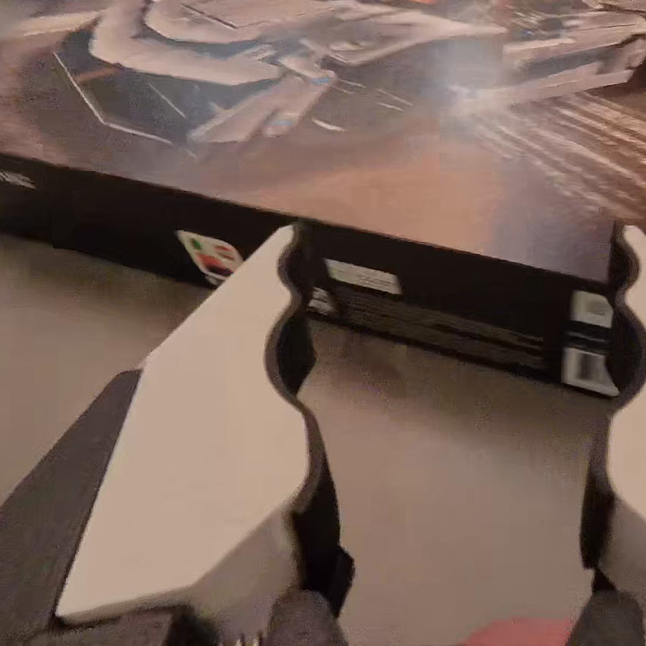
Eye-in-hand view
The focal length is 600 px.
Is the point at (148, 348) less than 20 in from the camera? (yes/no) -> Yes.
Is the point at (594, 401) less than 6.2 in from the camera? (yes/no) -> No.
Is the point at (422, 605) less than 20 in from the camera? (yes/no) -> Yes.
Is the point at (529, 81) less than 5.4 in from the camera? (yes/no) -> No.
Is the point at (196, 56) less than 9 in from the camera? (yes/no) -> No.
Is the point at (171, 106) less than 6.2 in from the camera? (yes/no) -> No.
